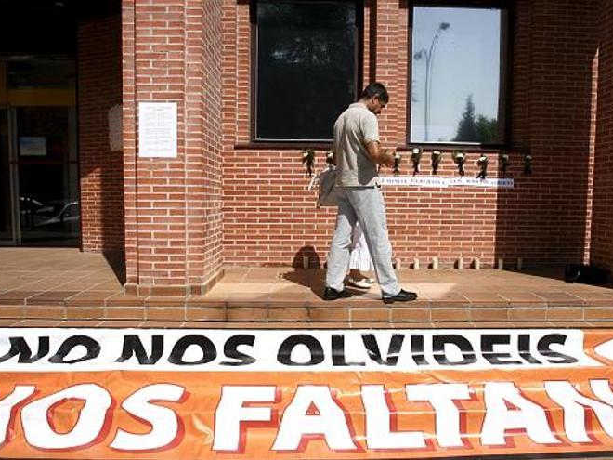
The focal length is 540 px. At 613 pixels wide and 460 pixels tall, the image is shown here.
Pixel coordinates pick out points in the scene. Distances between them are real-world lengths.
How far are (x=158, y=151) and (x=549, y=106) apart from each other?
4732mm

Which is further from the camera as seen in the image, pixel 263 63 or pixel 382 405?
pixel 263 63

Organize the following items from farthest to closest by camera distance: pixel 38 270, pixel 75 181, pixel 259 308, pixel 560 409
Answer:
pixel 75 181 > pixel 38 270 > pixel 259 308 > pixel 560 409

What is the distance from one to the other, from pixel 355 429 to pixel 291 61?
4.78 metres

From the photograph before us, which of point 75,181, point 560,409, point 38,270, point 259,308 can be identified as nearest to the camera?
point 560,409

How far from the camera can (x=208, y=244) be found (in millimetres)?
5451

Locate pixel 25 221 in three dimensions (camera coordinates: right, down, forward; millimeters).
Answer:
(-4525, -135, 8968)

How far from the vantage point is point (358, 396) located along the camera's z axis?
3.64 meters

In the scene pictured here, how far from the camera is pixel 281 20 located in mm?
6721

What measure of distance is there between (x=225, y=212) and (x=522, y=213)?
146 inches

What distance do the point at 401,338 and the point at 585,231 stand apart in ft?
12.7

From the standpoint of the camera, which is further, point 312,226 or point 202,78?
point 312,226

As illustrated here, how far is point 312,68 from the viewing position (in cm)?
675

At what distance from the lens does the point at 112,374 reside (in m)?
3.83

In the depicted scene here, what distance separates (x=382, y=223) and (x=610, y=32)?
368 cm

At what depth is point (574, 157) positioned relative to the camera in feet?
21.9

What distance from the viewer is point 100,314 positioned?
4854mm

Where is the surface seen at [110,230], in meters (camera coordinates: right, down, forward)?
(-2.80, 0.01, 7.90)

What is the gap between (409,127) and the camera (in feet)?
22.2

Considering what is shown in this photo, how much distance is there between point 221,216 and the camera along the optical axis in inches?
248

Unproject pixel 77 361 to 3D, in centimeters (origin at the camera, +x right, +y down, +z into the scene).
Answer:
(-169, 97, 410)

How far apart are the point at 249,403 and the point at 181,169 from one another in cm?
236
